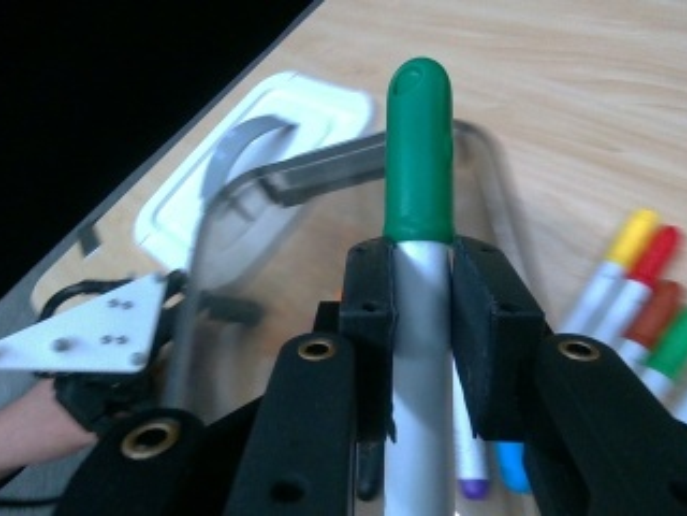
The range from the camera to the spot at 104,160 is 27.4 inches.
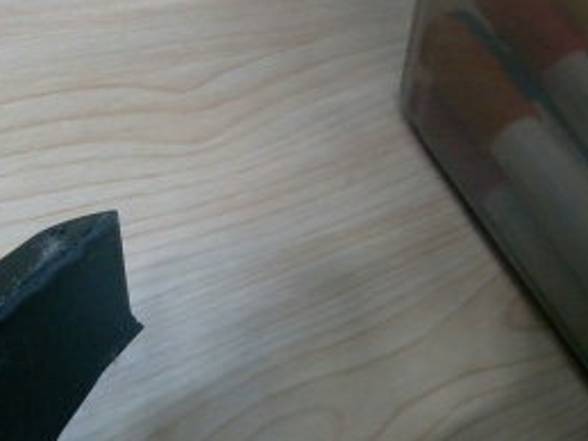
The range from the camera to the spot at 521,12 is 4.4 inches.
